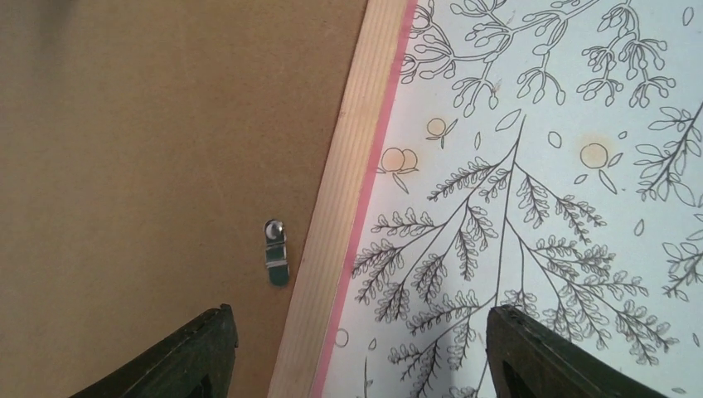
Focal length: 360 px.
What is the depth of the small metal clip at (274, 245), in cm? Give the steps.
Physical size ~ 2.4 cm
Edge pixels: (272, 219), (279, 285)
Size in the image = sqrt((279 - 272)**2 + (285 - 219)**2) = 66 px
Depth = focal length * physical size / size in the image = 360 * 2.4 / 66 = 13.1 cm
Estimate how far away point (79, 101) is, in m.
0.153
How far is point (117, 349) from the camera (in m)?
0.135
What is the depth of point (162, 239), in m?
0.138
